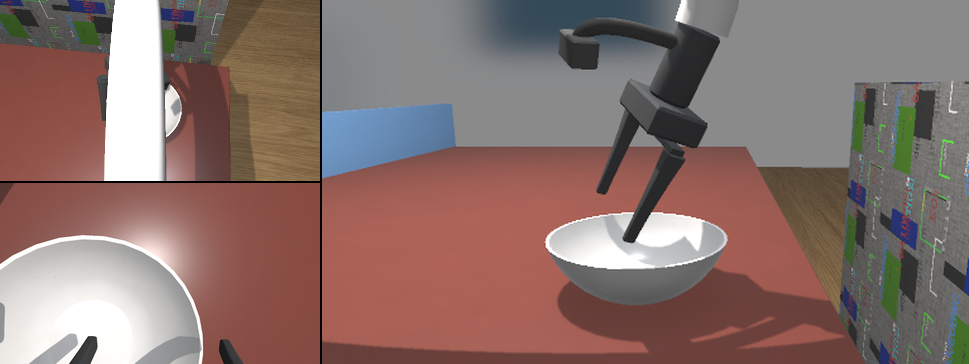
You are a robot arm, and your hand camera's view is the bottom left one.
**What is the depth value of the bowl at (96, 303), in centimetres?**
approx. 20.4cm

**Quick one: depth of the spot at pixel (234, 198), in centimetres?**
approx. 26.4cm

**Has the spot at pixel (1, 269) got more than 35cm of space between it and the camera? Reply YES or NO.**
NO

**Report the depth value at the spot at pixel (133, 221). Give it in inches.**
approx. 8.8in

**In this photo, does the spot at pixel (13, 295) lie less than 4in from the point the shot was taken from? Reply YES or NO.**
NO

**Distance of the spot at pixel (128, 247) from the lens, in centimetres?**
approx. 16.6cm

